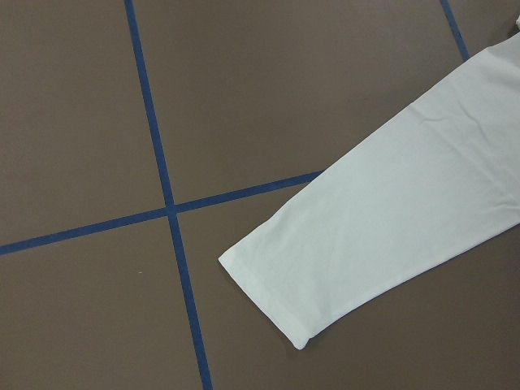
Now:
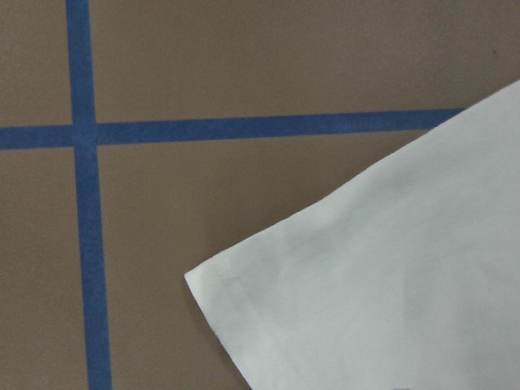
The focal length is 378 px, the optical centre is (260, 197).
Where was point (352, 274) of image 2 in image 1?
[287, 247]
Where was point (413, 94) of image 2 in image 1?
[300, 168]
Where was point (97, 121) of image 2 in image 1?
[175, 204]
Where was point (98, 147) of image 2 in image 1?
[177, 214]
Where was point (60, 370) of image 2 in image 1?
[174, 304]
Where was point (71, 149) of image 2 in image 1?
[166, 216]
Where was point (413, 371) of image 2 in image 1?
[322, 285]
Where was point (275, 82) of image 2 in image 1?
[241, 175]
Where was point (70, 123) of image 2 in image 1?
[164, 206]
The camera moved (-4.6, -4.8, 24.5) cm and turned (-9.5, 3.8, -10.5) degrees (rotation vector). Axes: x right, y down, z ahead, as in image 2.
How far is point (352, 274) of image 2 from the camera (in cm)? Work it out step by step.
In image 1: (287, 247)
Lens distortion: small
With the camera's turn undone = (287, 247) rotated by (9.5, -3.8, 10.5) degrees = (258, 186)
Shift in x = 258 − 352 = -94 px
Pixels from centre = 258 − 260 = -2 px
Depth = (focal length × move right − pixels from centre × move ahead) / shift = (378 × (-4.6) − (-2) × 24.5) / (-94) = (-1738.8 − (-49)) / (-94) = -1689.8 / (-94) = 18.0 cm
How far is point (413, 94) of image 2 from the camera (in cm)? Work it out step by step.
In image 1: (300, 168)
Lens distortion: small
With the camera's turn undone = (300, 168) rotated by (9.5, -3.8, 10.5) degrees = (286, 110)
Shift in x = 286 − 413 = -127 px
Pixels from centre = 286 − 260 = 26 px
Depth = (focal length × move right − pixels from centre × move ahead) / shift = (378 × (-4.6) − 26 × 24.5) / (-127) = (-1738.8 − 637) / (-127) = -2375.8 / (-127) = 18.7 cm
